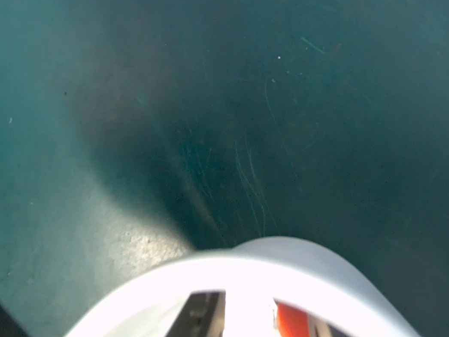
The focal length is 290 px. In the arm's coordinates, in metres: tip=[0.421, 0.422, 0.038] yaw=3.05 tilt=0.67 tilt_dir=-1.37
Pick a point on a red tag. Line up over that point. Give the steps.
Red tag: pixel (295, 331)
Where the gripper would land: (274, 297)
Error right in the image ≈ 0.006 m
Error up in the image ≈ -0.011 m
Image right, in the arm's axes = (cos(yaw), sin(yaw)) = (cos(3.05), sin(3.05)) = (-0.996, 0.091)
Image up, in the arm's axes = (-sin(yaw), cos(yaw)) = (-0.091, -0.996)
Move = error right × image right + error up × image up = 0.006 × (-0.996, 0.091) + (-0.011) × (-0.091, -0.996) = (-0.005, 0.012) m
New position = tip + move = (0.421, 0.422) + (-0.005, 0.012) = (0.416, 0.434) m
Distance to move = √((-0.005)² + 0.012²) = 0.013 m
Already lined up (within 0.02 m)? 0.013 < 0.02, so yes
